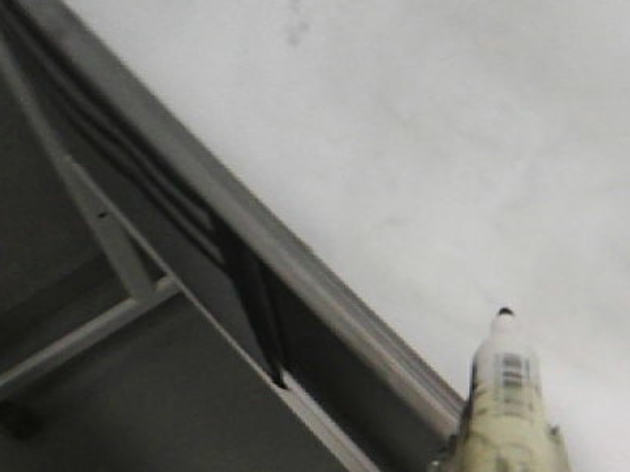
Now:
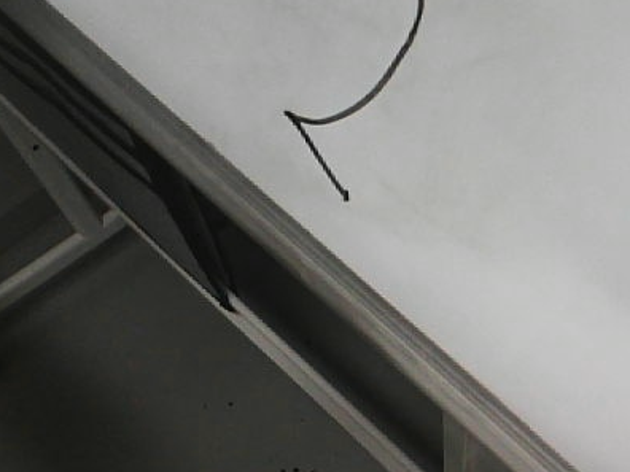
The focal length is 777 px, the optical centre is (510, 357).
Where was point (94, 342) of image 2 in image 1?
[136, 405]
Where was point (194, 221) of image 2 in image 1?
[260, 302]
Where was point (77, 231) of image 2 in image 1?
[130, 295]
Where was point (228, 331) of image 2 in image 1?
[273, 404]
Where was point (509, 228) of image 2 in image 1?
[623, 353]
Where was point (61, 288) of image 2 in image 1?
[108, 350]
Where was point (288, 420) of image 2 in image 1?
out of view
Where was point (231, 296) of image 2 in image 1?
[284, 373]
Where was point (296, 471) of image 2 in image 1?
out of view
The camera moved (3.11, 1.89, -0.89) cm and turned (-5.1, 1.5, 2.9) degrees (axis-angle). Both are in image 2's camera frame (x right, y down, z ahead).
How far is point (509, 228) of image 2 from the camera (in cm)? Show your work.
Match in image 1: (623, 353)
Lens distortion: small
Without the rotation = (623, 353) rotated by (5.1, -1.5, -2.9) degrees = (601, 279)
Parallax in x = 601 - 509 = 92 px
Pixels from centre = 601 - 510 = 91 px
Depth = (focal length * move right - pixels from centre * move ahead) / parallax = (777 * 3.11 - 91 * (-0.89)) / 92 = (2416.47 - (-80.99)) / 92 = 2497.46 / 92 = 27.1 cm
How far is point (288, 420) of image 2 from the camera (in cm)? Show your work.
Match in image 1: out of view, so can't triangulate
Depth: about 117.1 cm
